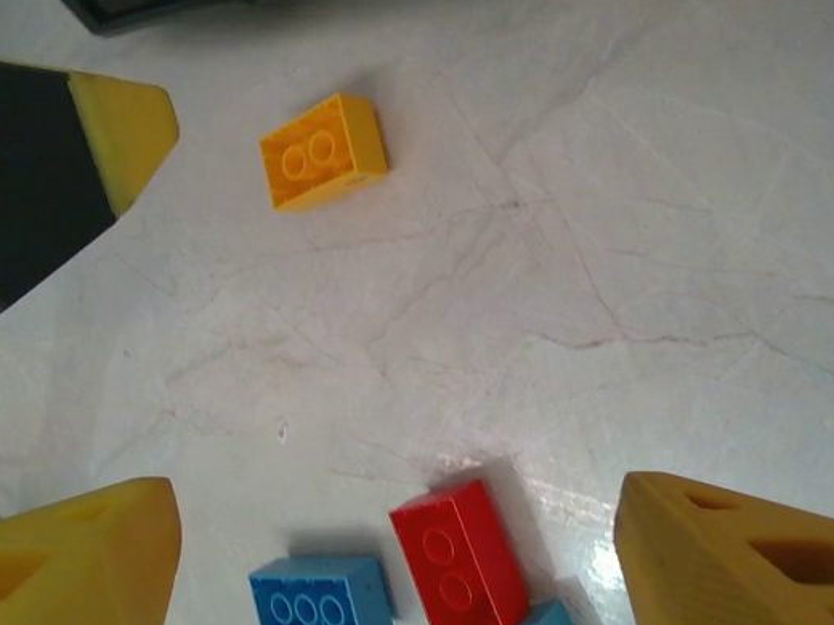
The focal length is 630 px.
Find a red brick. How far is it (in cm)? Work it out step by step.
Pixel: (459, 560)
Edge pixels: (415, 583), (511, 547)
Span in pixels = √((511 − 415)² + (583 − 547)²) = 103 px
Real span ≈ 3.7 cm
Depth = focal length × real span ÷ span in pixels = 630 × 3.7 ÷ 103 = 22.6 cm
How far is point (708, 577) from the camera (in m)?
0.069
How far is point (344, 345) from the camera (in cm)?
27.3
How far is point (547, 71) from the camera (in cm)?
20.9
